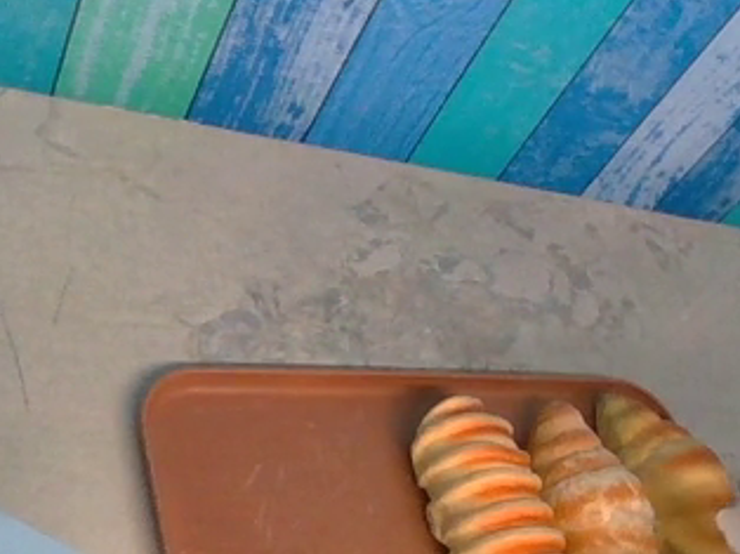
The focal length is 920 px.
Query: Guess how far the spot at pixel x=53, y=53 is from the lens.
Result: Estimated at 57.7 cm.
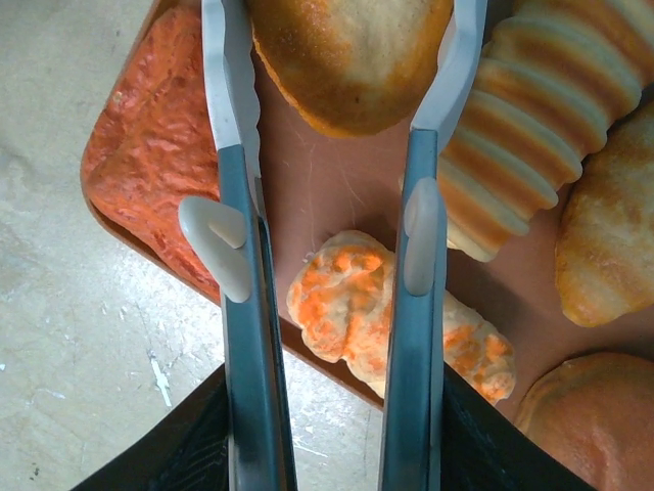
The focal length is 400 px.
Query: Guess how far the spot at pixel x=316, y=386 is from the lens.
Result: Estimated at 23.3 cm.
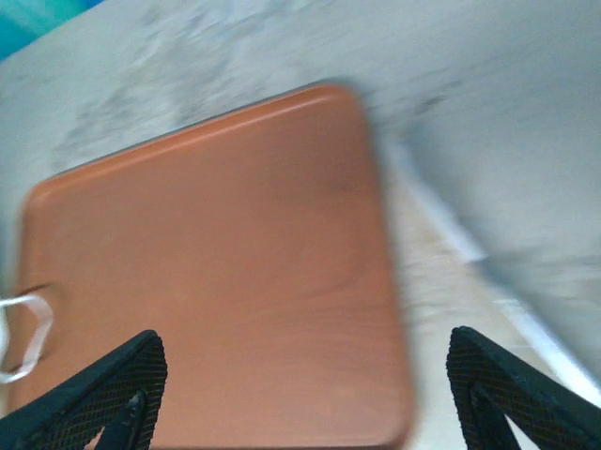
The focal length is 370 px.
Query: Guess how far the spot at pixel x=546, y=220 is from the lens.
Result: Estimated at 22.2 cm.
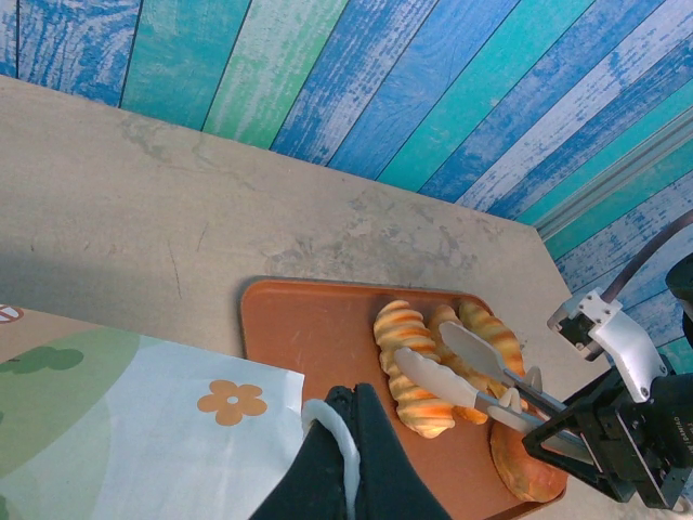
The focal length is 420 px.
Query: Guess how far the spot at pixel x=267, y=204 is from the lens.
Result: Estimated at 50.9 cm.
